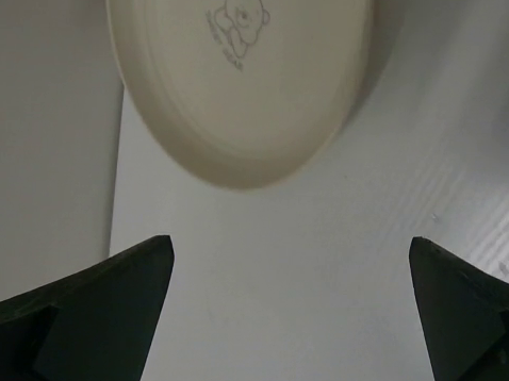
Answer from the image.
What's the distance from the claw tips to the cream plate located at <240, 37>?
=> 15.5 centimeters
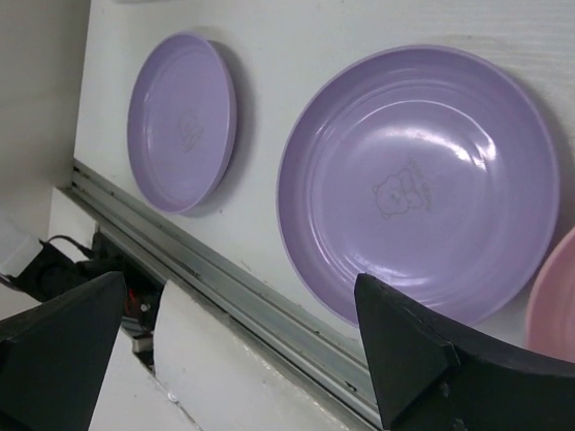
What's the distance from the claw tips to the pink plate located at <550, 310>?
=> 19.1 centimeters
